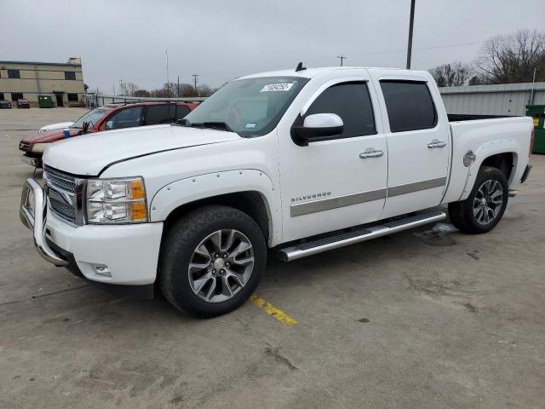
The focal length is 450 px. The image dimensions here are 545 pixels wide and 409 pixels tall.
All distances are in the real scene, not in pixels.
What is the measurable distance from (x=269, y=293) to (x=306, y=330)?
0.75 metres

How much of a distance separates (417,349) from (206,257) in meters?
1.66

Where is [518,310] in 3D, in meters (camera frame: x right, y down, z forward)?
(2.02, 0.87, 3.70)

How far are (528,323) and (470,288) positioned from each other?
0.69 meters

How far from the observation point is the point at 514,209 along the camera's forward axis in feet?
23.1

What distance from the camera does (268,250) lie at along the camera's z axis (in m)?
4.14

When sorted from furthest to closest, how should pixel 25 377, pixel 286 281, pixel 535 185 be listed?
pixel 535 185
pixel 286 281
pixel 25 377

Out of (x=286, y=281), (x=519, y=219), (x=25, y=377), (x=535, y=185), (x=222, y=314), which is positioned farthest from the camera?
(x=535, y=185)

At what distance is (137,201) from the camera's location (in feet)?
9.86

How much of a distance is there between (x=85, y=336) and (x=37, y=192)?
116 centimetres

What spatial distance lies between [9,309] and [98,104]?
171 feet

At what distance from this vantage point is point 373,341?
3.24 metres

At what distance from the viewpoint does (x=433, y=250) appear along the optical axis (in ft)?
17.0

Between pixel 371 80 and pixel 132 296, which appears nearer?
pixel 132 296

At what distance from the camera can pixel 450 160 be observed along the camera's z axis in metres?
4.96

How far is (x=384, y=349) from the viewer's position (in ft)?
10.3

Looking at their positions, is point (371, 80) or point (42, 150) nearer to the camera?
point (371, 80)

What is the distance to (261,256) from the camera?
3.68m

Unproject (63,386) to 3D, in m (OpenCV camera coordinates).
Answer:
(-1.29, 1.12, 2.76)

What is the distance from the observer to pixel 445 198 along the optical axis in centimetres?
510

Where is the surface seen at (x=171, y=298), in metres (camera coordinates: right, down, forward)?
(-0.75, 0.70, 3.32)

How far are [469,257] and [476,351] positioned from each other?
2.02 m

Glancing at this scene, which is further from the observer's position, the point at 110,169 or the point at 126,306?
the point at 126,306
